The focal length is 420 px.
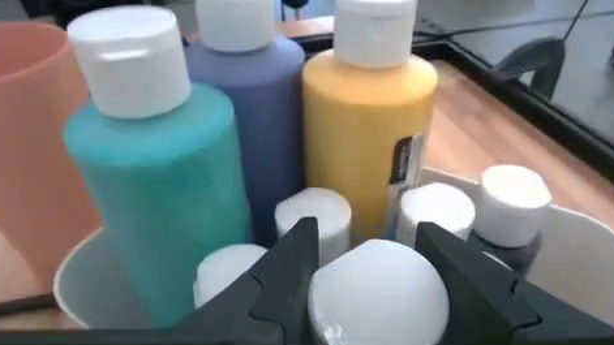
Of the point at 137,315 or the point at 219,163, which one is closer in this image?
the point at 219,163

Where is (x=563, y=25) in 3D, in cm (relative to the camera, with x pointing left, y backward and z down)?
(-183.9, -294.1, -105.5)

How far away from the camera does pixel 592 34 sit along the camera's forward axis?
2795 mm

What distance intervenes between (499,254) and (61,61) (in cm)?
20.2

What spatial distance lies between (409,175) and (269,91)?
0.061 meters

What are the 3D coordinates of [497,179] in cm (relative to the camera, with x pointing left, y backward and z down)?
(-7.4, -15.9, 0.2)

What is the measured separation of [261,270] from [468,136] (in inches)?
13.17

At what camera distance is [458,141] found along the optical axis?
364 mm

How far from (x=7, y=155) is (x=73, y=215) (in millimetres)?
46

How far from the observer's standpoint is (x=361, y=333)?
0.071m

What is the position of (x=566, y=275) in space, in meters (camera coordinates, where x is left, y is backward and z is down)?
(-0.117, -0.180, 0.046)

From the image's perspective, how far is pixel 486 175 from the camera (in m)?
0.162

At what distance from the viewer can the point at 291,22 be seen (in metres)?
0.602

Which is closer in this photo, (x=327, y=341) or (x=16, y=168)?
(x=327, y=341)

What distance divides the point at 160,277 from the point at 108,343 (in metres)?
0.116

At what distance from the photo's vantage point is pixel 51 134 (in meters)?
0.198

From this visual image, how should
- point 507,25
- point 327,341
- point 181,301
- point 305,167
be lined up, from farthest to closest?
point 507,25 > point 305,167 > point 181,301 > point 327,341

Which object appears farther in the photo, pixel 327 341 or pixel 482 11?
pixel 482 11

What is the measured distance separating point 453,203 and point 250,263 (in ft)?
0.243

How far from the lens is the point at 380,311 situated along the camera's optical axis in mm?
73

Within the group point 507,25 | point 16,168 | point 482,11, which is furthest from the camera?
point 482,11

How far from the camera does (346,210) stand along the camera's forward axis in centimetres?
14.9

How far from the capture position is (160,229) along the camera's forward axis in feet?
0.432
